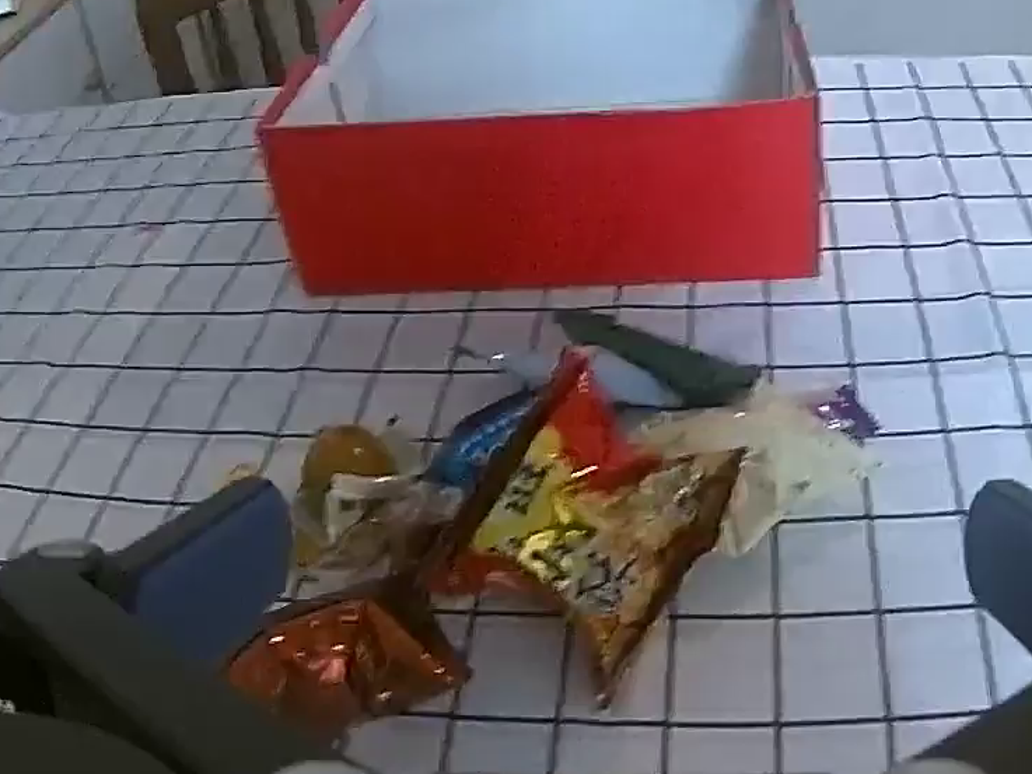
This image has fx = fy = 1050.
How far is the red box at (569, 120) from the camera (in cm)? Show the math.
Real size ≈ 27.2 cm
Edge pixels: (258, 134), (816, 110)
Size in pixels = √((816 - 258)² + (134 - 110)²) = 559 px
Distance = focal length · real size / size in pixels = 1050 · 27.2 / 559 = 51.1 cm
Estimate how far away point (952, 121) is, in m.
0.664
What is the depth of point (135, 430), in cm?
47.7
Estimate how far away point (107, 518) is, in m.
0.429
